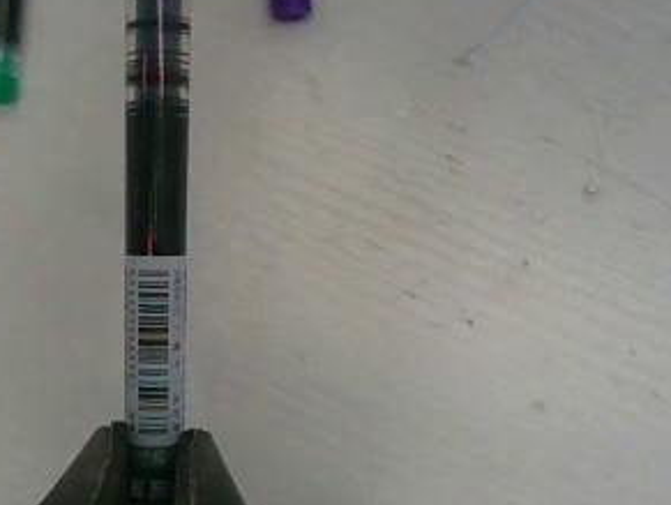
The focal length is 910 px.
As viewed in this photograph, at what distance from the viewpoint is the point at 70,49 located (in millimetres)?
208

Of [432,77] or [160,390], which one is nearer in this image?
[160,390]

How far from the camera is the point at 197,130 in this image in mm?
208

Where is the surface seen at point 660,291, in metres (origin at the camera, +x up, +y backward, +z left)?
(-0.009, -0.209, -0.070)

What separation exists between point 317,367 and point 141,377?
0.073m

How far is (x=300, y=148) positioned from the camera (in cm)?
20.9

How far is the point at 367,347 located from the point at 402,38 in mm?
69

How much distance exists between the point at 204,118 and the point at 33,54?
43 mm

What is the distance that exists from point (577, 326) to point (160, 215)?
108 millimetres

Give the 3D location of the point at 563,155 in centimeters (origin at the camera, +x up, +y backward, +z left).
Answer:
(2.1, -21.1, -4.9)

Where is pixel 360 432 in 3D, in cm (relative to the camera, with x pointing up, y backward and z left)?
(-4.1, -20.4, -0.5)

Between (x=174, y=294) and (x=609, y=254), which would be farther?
(x=609, y=254)

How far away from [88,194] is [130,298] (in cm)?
7.5

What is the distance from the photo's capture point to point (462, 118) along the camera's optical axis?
21.1 centimetres

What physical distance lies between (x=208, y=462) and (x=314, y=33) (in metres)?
0.118

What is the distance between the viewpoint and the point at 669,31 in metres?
0.215

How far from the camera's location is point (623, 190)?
211mm

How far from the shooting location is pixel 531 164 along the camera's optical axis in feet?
0.691

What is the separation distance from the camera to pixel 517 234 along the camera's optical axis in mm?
209

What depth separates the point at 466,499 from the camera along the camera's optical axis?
203 mm
